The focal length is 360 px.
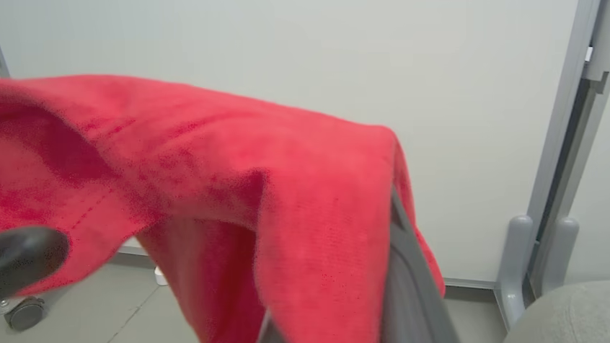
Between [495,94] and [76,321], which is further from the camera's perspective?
[76,321]

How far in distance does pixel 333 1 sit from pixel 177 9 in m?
0.250

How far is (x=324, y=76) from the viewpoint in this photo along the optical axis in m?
0.558

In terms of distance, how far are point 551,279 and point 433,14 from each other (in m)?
0.536

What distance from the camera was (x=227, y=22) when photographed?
0.563 m

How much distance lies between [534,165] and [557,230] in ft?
0.463

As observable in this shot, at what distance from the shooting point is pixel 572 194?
1.756ft

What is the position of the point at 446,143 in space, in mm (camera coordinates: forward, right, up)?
(555, 233, 46)

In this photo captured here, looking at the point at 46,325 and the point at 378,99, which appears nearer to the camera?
the point at 378,99

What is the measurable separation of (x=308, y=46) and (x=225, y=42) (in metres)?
0.135

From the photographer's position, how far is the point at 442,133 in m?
0.549

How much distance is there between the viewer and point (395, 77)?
0.528 meters

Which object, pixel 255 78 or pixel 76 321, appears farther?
pixel 76 321

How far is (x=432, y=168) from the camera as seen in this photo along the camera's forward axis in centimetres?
58.2

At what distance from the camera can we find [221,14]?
0.560 m

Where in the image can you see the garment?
(194, 147)

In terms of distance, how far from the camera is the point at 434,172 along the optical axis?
584mm

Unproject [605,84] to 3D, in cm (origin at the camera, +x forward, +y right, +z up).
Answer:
(44.7, 44.2, 12.9)
